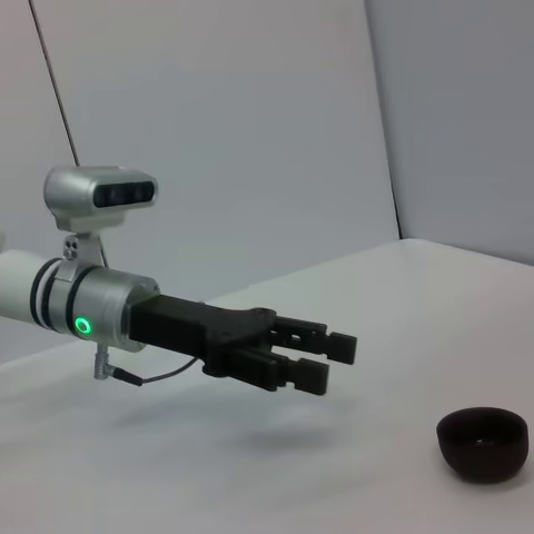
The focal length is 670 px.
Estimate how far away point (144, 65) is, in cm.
77.7
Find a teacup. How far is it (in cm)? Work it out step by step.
Position in the image: (484, 444)
Endpoints: (482, 407), (482, 484)
Apparent span = 484 - 407 = 77 px
Real span ~ 4.9 cm
Depth = focal length * real span / apparent span = 670 * 4.9 / 77 = 42.6 cm
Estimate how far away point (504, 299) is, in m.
0.658
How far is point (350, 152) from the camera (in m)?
0.879
